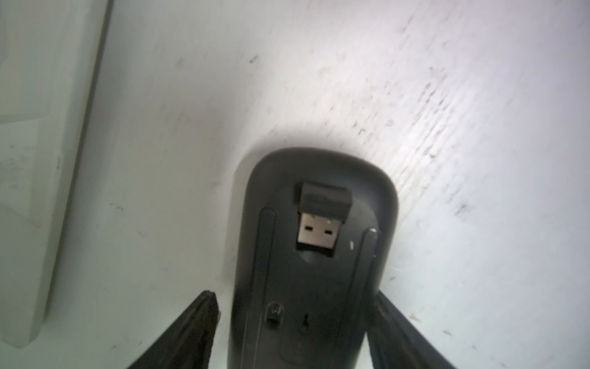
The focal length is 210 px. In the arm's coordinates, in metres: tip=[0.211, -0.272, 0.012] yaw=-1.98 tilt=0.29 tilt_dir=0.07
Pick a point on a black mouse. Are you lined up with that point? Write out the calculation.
Black mouse: pixel (315, 288)
Spot straight below the gripper: (291, 299)
Gap right in the image: about 0.011 m
Gap up in the image: about 0.019 m
Image right, in the arm's axes = (cos(yaw), sin(yaw)) = (cos(-1.98), sin(-1.98)) = (-0.398, -0.917)
Image up, in the arm's axes = (-sin(yaw), cos(yaw)) = (0.917, -0.398)
Move = gap right * image right + gap up * image up = 0.011 * (-0.398, -0.917) + 0.019 * (0.917, -0.398) = (0.013, -0.018) m
Target = tip + move = (0.211, -0.272) + (0.013, -0.018) = (0.224, -0.290) m
Length of the move = sqrt(0.013^2 + (-0.018)^2) = 0.022 m
Lined up (within 0.02 m)? 0.022 >= 0.02, so no
